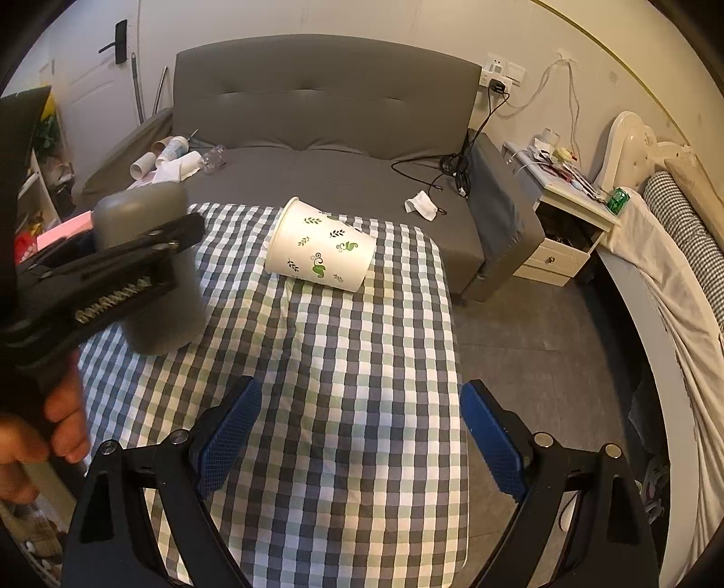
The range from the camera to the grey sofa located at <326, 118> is 812 mm.
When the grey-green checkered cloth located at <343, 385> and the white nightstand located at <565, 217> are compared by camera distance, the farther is the white nightstand.
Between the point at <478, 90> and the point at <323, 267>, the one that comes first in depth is the point at <323, 267>.
